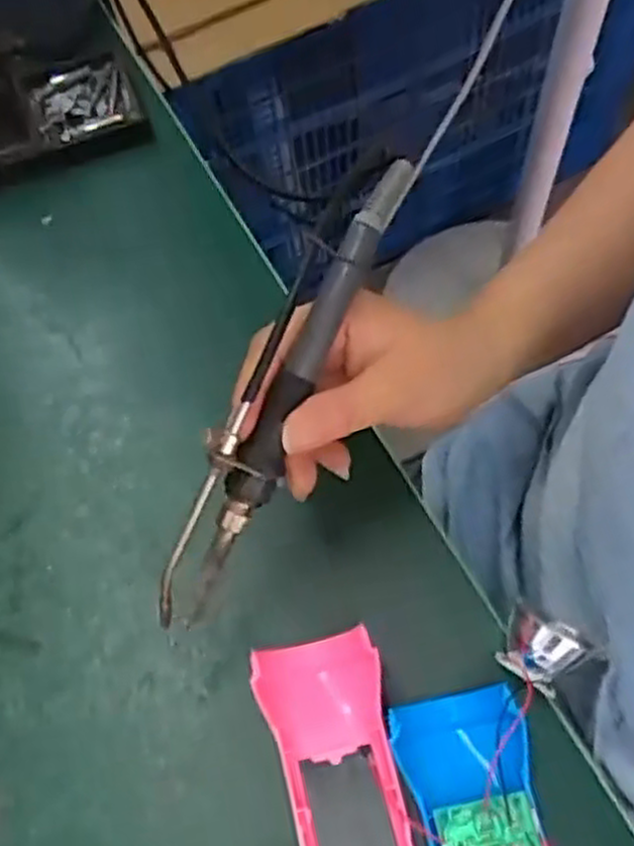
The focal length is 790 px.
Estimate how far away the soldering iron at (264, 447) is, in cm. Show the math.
Edge pixels: (378, 164), (163, 628)
True span parallel to the image plane ~ 19.8 cm
Apparent span = sqrt((378 - 163)**2 + (628 - 164)**2) = 511 px
Depth = focal length * true span / apparent span = 790 * 19.8 / 511 = 30.6 cm
